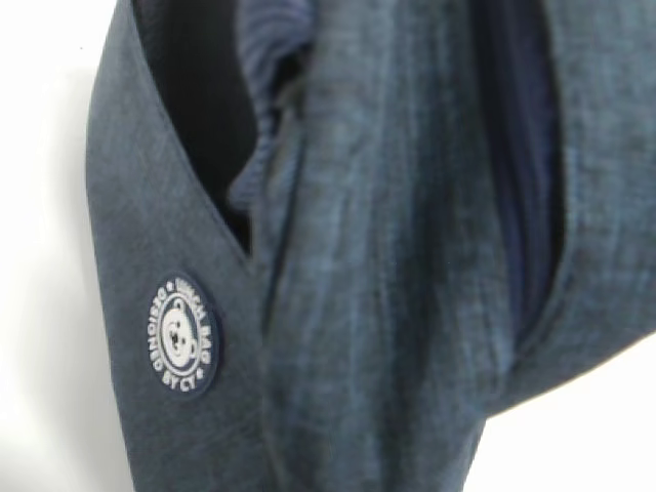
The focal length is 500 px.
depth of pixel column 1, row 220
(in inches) Approximately 9.2 inches.
